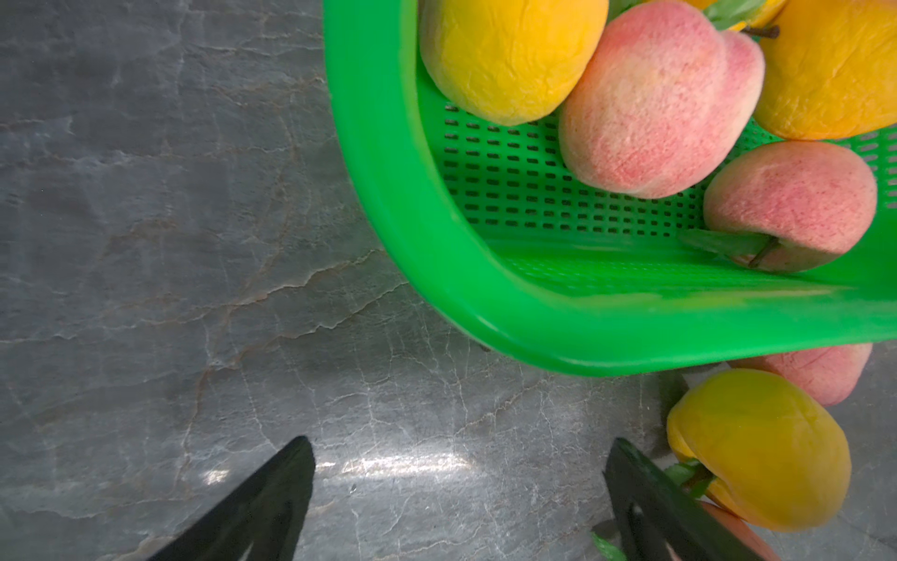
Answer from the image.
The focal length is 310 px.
Select the object farther from the gripper's fingertips: the basket located at (x=428, y=164) or the small brown stem located at (x=771, y=246).
=> small brown stem
Looking through the camera, how would the small brown stem located at (x=771, y=246) have to move, left/right, up/down and forward/back, to end up at the pink-red toy peach located at (x=658, y=106)? Give it in centimetres. Count right and down and forward as positive.
=> -10.7, -4.4, -6.3
